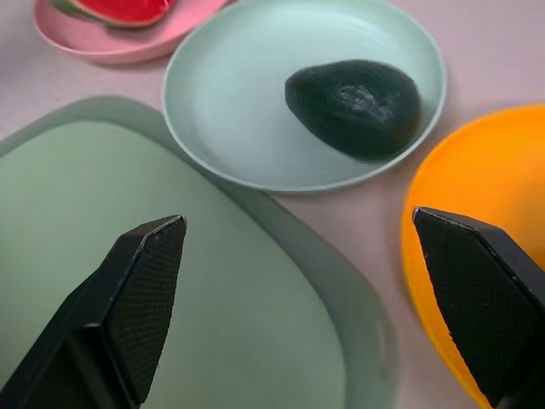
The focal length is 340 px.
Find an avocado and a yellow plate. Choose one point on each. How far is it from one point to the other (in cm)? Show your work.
Avocado: pixel (353, 106), depth ≈ 19.4 cm
Yellow plate: pixel (497, 177), depth ≈ 20.2 cm
Gap across the image ≈ 9.9 cm
Depth gap = 20.2 - 19.4 = 0.8 cm
Straight-line distance = √(gap across the image² + depth gap²) = √(9.9² + 0.8²) = 9.9 cm
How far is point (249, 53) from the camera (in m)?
0.283
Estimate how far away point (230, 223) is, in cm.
21.3
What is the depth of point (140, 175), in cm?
23.8
